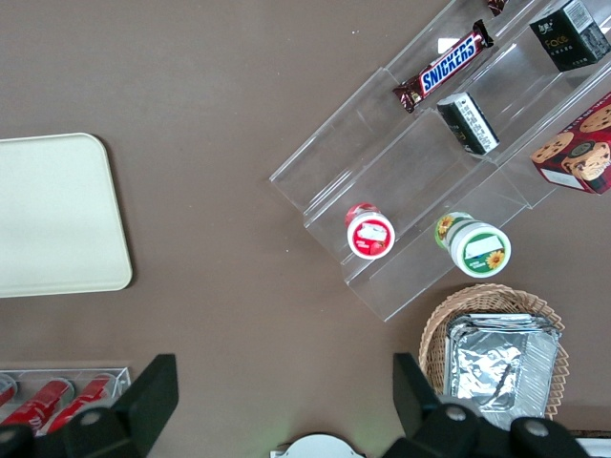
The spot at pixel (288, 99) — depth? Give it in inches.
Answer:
Maybe 21.6 inches.
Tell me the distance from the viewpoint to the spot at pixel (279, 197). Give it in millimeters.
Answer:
Maybe 589 millimeters.
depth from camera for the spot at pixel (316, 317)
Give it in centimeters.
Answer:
Somewhere near 64.0 centimeters.
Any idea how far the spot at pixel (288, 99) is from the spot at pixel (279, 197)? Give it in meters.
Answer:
It's about 0.145 meters.
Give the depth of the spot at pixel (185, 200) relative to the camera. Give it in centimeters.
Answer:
59.4 centimeters, roughly.
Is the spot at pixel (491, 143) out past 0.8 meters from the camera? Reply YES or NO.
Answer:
NO
